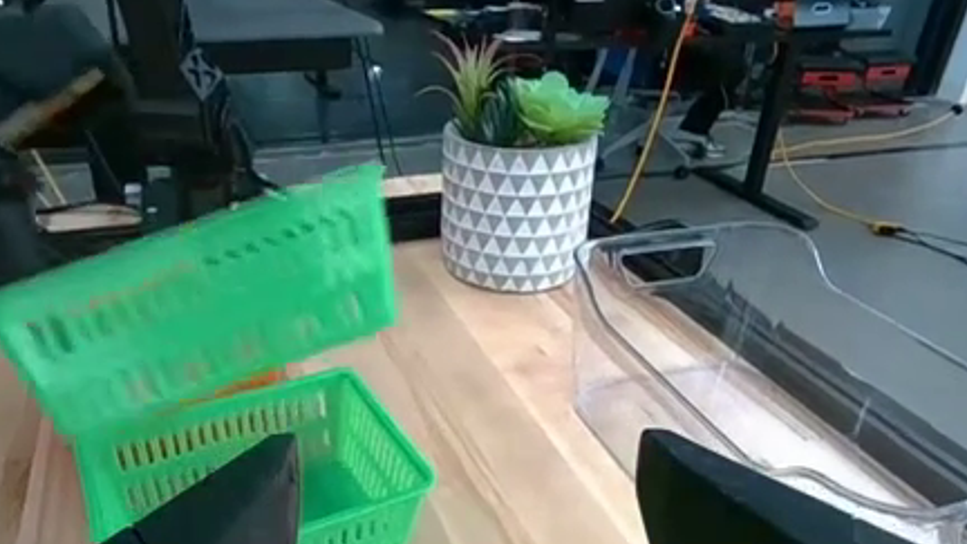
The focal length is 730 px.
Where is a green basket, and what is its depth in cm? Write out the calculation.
Pixel: (218, 301)
Opposite edges: (171, 231), (223, 386)
Apparent size = √((223 - 171)² + (386 - 231)²) = 163 px
Real size ≈ 5.5 cm
Distance from the camera = focal length × real size / apparent size = 730 × 5.5 / 163 = 24.6 cm
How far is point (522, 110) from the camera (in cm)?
57.9
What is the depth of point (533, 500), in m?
0.41
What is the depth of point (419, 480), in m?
0.35
